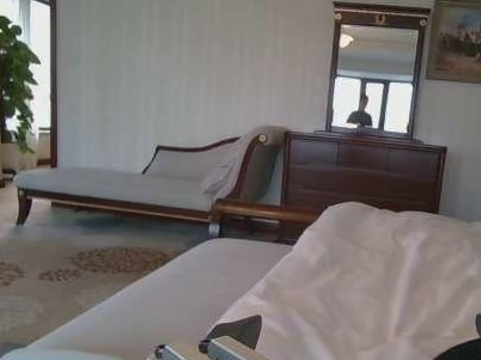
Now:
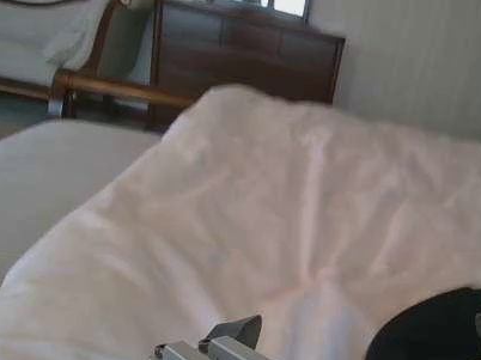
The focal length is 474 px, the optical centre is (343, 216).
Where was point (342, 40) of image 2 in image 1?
[444, 149]
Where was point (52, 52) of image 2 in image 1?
[207, 184]
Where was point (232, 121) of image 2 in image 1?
[345, 230]
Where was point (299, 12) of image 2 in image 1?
[405, 130]
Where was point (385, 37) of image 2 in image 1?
out of view
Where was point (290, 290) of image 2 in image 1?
[379, 345]
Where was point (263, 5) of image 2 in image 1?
[374, 126]
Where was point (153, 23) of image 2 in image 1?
[283, 153]
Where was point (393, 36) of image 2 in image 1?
out of view
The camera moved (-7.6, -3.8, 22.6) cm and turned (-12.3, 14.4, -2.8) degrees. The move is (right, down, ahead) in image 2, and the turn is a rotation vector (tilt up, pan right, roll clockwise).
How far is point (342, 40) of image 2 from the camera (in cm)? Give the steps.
Same point in image 1: (444, 149)
Lens distortion: small
With the camera's turn undone = (444, 149) rotated by (12.3, -14.4, 2.8) degrees = (331, 45)
Disparity in x = 331 - 342 = -11 px
Pixels from centre = 331 - 343 = -12 px
Depth = (focal length * move right - pixels from centre * move ahead) / disparity = (474 * (-7.6) - (-12) * 22.6) / (-11) = (-3602.4 - (-271.2)) / (-11) = -3331.2 / (-11) = 302.8 cm
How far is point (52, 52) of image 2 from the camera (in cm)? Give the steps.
Same point in image 1: (207, 184)
Lens distortion: small
With the camera's turn undone = (207, 184) rotated by (12.3, -14.4, 2.8) degrees = (60, 57)
Disparity in x = 60 - 52 = 8 px, too small to triangulate
Depth ~ 265.4 cm
